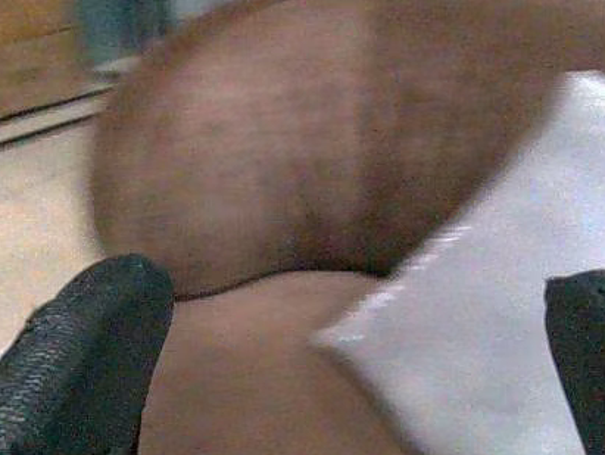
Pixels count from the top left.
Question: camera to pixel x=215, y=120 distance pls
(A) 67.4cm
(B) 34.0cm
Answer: (A) 67.4cm

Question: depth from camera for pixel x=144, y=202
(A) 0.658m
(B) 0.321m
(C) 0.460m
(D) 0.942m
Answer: (A) 0.658m

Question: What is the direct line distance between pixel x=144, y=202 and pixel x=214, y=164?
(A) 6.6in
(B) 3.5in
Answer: (B) 3.5in

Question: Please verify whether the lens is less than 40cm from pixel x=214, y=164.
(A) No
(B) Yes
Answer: (A) No

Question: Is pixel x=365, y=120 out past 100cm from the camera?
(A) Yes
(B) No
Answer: (B) No

